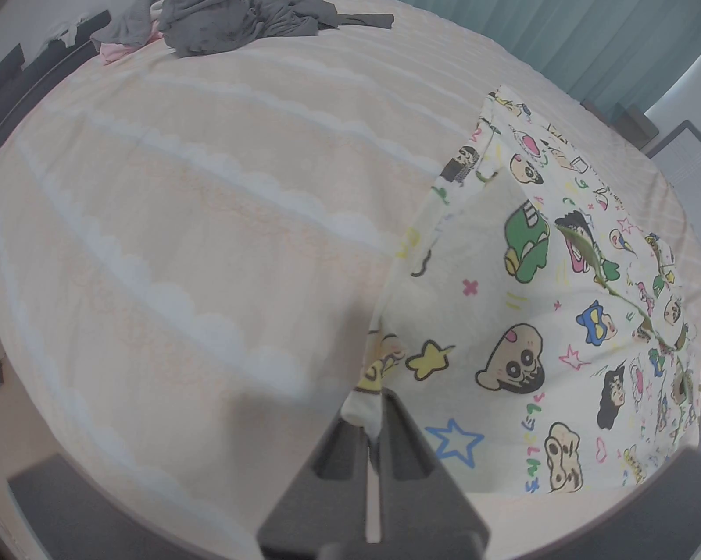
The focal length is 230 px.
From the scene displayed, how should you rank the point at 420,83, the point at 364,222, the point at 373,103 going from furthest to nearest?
the point at 420,83
the point at 373,103
the point at 364,222

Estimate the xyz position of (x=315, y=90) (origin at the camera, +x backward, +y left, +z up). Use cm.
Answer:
(-15.6, 3.3, 16.1)

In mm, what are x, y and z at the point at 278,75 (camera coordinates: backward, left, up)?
(-160, 71, 188)

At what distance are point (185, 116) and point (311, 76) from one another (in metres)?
0.117

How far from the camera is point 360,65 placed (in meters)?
0.188

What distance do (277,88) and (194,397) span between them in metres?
0.220

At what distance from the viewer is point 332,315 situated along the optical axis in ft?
0.316

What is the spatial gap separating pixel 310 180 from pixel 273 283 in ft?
0.207

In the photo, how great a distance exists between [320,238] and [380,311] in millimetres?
45

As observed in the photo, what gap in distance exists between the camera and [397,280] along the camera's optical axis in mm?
106

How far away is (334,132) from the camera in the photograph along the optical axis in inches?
5.47

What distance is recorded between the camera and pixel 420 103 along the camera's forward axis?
174 mm

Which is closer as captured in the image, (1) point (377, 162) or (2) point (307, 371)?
(2) point (307, 371)

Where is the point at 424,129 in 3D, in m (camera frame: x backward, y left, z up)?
(-0.157, -0.059, 0.123)

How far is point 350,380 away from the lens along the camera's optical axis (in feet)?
0.286

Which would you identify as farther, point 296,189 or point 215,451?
point 296,189

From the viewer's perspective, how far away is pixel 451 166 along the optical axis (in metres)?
0.142

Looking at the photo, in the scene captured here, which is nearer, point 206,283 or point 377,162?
point 206,283

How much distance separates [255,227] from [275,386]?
0.073 metres

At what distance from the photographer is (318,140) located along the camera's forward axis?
0.134m

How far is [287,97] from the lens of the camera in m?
0.148

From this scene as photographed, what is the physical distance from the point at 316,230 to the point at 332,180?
35 millimetres

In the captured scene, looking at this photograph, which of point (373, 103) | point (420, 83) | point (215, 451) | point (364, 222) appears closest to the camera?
point (215, 451)
